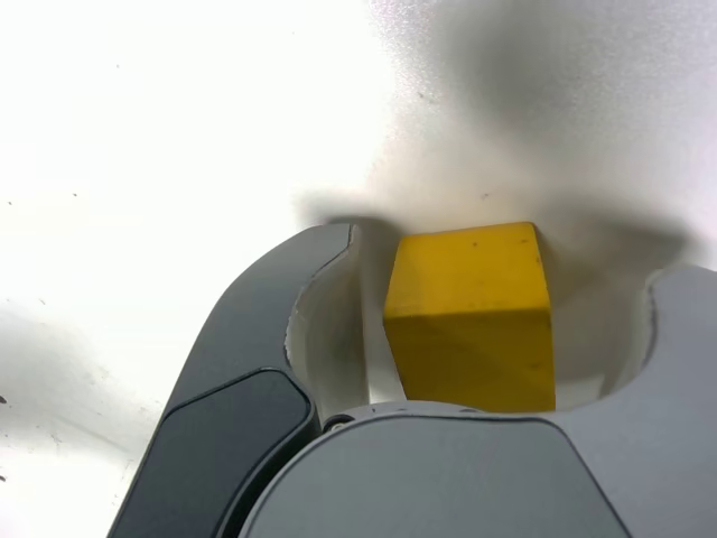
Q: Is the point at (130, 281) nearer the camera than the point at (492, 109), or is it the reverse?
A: point at (492, 109)
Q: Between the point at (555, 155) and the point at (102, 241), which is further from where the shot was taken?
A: point at (102, 241)
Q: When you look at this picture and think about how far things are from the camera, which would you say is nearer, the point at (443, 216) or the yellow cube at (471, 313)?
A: yellow cube at (471, 313)
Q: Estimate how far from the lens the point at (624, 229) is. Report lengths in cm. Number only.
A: 12.6
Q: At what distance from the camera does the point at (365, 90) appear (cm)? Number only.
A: 11.9
